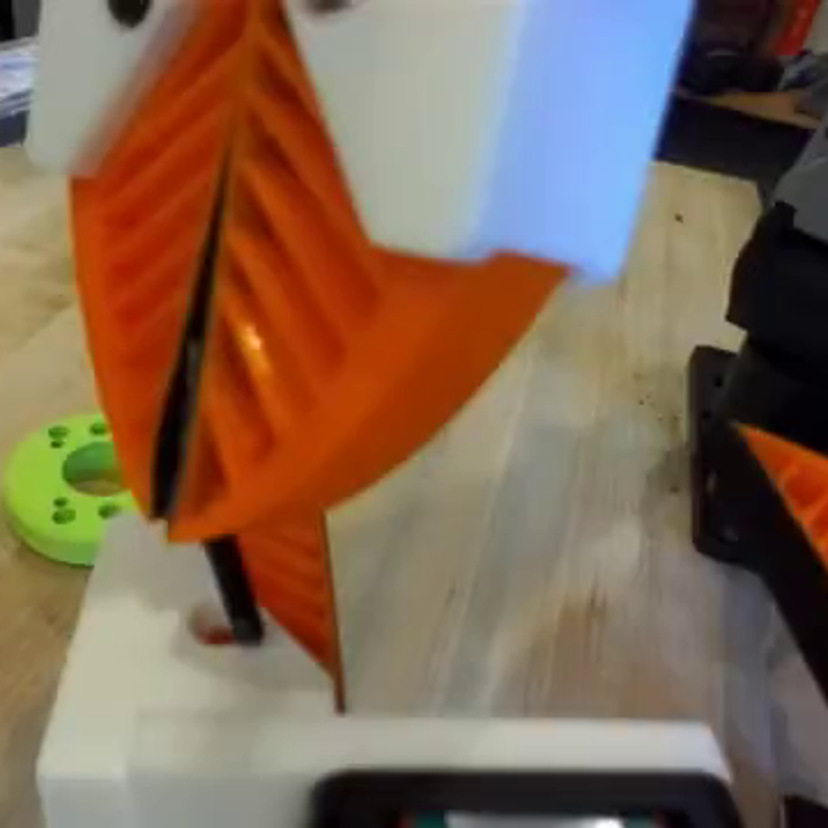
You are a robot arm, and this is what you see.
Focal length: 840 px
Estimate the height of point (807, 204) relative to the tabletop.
about 155 mm
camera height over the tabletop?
about 283 mm
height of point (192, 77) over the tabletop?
about 251 mm
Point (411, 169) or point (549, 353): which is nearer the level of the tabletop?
point (549, 353)
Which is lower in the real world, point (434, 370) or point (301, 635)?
point (301, 635)
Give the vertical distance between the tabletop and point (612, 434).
about 0 mm
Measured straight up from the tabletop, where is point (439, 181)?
about 256 mm
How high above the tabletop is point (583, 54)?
about 266 mm
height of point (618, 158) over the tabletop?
about 258 mm
